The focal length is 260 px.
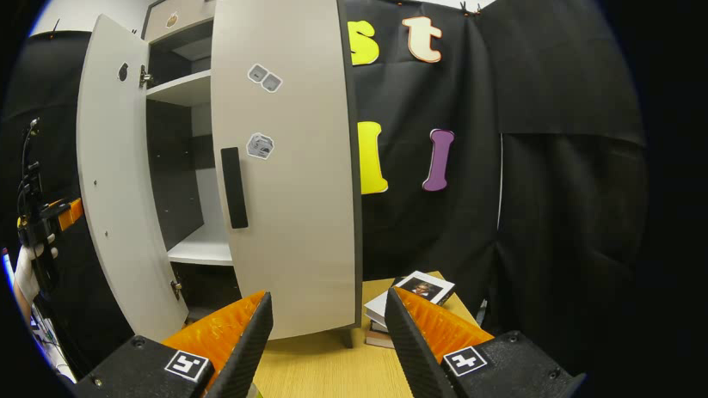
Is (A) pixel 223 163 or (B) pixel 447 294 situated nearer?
(A) pixel 223 163

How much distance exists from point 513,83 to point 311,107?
3.226 ft

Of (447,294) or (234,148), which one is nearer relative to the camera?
(234,148)

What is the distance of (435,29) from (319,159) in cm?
107.0

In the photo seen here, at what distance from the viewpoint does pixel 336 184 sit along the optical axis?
0.456m

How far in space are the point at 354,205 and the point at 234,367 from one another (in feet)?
1.349

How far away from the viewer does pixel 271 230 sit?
0.454 meters

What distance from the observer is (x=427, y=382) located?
0.069m

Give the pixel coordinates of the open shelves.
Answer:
[194,245]

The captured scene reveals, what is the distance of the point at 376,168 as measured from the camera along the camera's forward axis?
1.017m

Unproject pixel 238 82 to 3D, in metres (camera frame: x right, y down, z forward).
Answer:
(-0.193, -0.234, 0.377)

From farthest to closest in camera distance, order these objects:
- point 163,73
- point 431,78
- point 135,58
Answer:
point 431,78 → point 163,73 → point 135,58

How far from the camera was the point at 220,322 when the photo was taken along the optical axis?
0.323ft

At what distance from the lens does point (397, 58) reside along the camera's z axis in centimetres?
92.7

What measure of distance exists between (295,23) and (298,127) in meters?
0.244

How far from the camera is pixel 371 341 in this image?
60.2 centimetres

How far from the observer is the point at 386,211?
3.507ft

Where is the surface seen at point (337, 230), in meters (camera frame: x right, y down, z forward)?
(-0.029, 0.066, 0.476)
